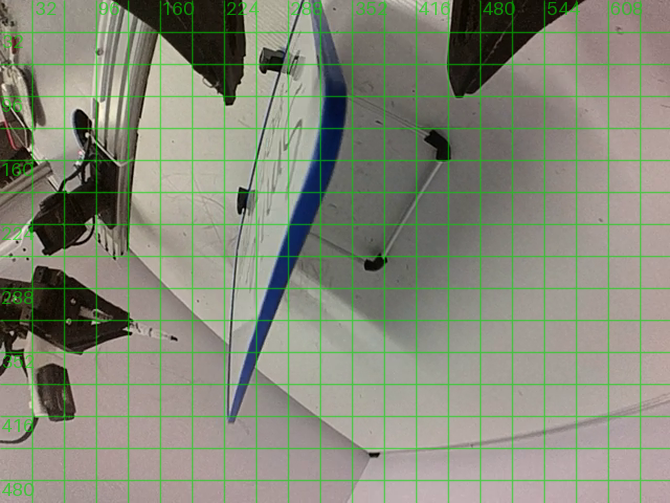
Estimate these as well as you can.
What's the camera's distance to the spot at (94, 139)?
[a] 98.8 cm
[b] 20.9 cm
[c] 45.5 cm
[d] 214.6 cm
c

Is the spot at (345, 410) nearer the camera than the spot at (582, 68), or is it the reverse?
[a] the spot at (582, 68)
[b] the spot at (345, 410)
a

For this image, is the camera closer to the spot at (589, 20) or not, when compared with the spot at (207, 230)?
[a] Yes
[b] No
a

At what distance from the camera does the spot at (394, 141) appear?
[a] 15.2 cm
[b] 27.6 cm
b

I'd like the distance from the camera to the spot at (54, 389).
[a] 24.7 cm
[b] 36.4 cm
a

